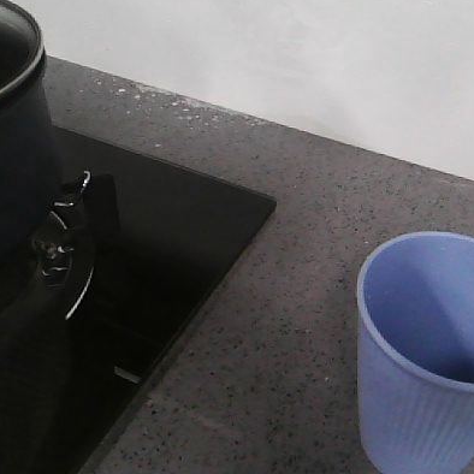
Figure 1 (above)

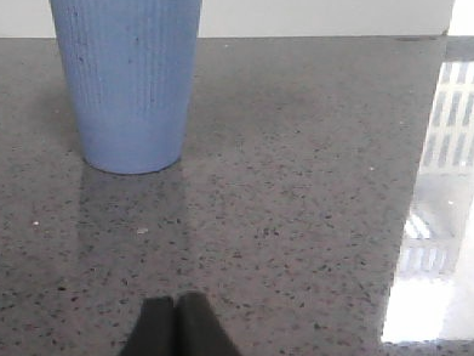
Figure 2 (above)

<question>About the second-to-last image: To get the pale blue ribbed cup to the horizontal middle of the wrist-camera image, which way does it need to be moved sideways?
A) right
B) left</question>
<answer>B)</answer>
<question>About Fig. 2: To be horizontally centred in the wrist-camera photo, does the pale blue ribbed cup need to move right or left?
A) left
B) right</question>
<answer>B)</answer>
